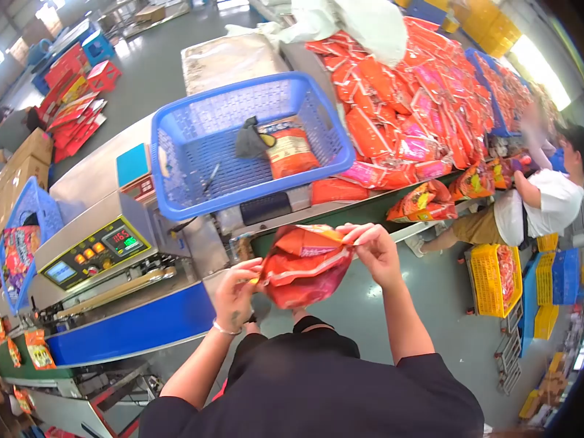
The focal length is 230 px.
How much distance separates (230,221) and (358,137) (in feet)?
1.748

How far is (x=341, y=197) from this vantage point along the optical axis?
0.744 meters

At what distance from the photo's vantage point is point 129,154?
66.2 centimetres

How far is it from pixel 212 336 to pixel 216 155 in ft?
2.122

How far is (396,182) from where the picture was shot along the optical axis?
2.390 ft

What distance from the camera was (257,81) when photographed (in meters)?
0.653

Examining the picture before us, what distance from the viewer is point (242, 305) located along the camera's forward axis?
13.99 inches

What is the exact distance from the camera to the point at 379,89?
2.154ft

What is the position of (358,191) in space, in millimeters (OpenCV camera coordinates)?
(232, -96, 757)

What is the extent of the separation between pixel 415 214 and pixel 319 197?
325mm

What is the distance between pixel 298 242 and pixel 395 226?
46.7 centimetres

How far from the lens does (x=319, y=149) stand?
2.607ft

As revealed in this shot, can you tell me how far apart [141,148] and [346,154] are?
0.728 metres

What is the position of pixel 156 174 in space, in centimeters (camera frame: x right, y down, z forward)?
(-37.5, -12.7, 53.7)

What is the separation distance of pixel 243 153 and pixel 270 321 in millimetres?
1133

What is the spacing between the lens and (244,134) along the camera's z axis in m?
0.760

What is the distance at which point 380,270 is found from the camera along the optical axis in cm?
33.8

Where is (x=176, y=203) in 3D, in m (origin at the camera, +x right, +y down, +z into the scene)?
(-0.336, -0.047, 0.592)
